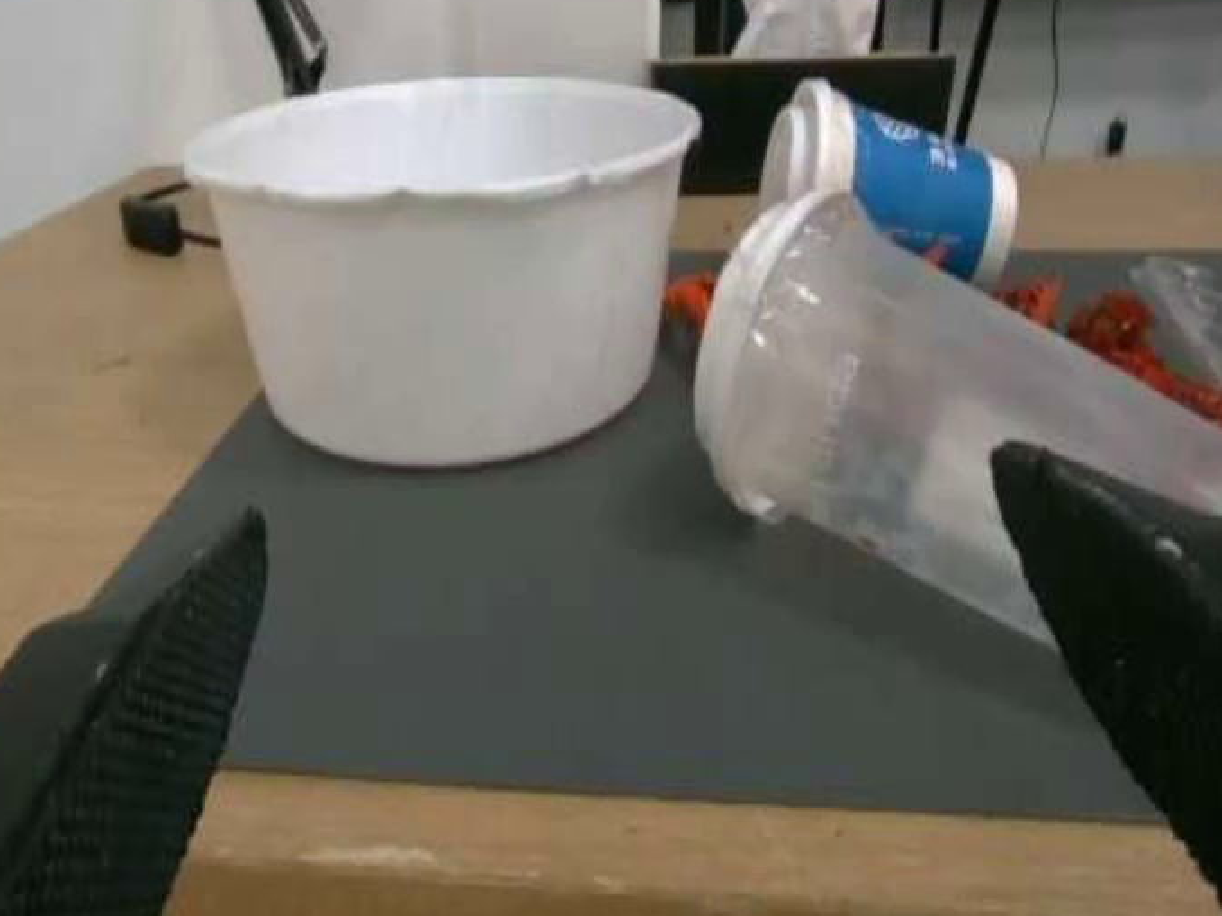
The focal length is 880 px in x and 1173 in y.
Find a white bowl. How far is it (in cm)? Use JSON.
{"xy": [445, 245], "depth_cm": 30.8}
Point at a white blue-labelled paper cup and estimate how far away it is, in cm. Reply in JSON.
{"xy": [931, 191], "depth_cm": 45.5}
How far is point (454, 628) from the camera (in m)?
0.275
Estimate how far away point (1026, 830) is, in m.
0.205
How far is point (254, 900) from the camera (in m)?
0.211
